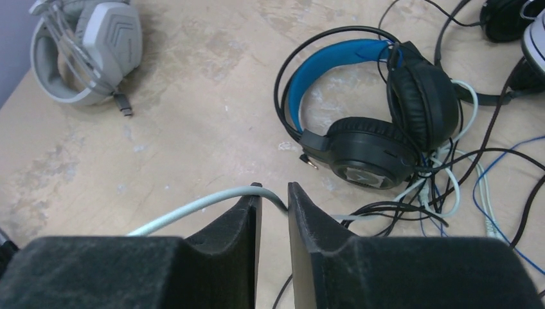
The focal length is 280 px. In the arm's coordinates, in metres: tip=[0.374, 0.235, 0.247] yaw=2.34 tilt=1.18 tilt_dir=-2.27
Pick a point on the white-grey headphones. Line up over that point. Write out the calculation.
White-grey headphones: pixel (101, 41)
Spot straight below the gripper: (316, 216)
Gap right in the image: about -0.295 m
Gap up in the image: about 0.246 m
Image right, in the arm's axes = (cos(yaw), sin(yaw)) = (cos(2.34), sin(2.34)) = (-0.696, 0.718)
Image up, in the arm's axes = (-sin(yaw), cos(yaw)) = (-0.718, -0.696)
Move = gap right * image right + gap up * image up = -0.295 * (-0.696, 0.718) + 0.246 * (-0.718, -0.696) = (0.029, -0.383) m
New position = tip + move = (0.374, 0.235) + (0.029, -0.383) = (0.403, -0.148) m
Length of the move = sqrt(0.029^2 + (-0.383)^2) = 0.384 m
Lined up before the move (within 0.02 m)? 0.384 >= 0.02, so no
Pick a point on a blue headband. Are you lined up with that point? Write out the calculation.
Blue headband: pixel (353, 51)
Spot straight below the gripper: (316, 216)
Gap right in the image: about 0.060 m
Gap up in the image: about 0.210 m
Image right, in the arm's axes = (cos(yaw), sin(yaw)) = (cos(2.34), sin(2.34)) = (-0.696, 0.718)
Image up, in the arm's axes = (-sin(yaw), cos(yaw)) = (-0.718, -0.696)
Move = gap right * image right + gap up * image up = 0.060 * (-0.696, 0.718) + 0.210 * (-0.718, -0.696) = (-0.193, -0.103) m
New position = tip + move = (0.374, 0.235) + (-0.193, -0.103) = (0.181, 0.132) m
Length of the move = sqrt((-0.193)^2 + (-0.103)^2) = 0.219 m
Lined up (within 0.02 m)? 0.219 >= 0.02, so no
